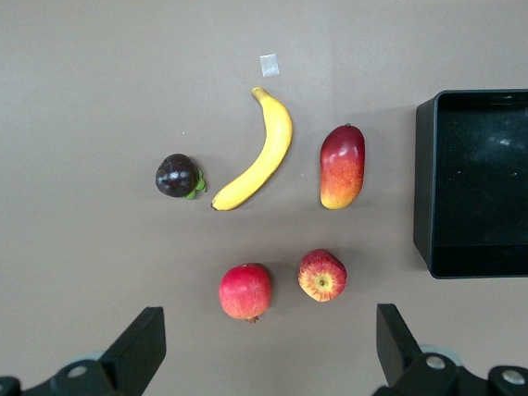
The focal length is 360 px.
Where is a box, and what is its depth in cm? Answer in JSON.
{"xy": [501, 174], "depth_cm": 54.1}
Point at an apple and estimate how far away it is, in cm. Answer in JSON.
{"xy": [322, 273], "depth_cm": 50.4}
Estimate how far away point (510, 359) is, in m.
0.584
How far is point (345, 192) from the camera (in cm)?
49.7
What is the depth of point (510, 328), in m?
0.576
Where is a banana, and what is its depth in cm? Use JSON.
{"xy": [244, 187], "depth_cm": 51.6}
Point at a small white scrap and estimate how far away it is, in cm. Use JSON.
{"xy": [269, 62], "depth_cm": 52.3}
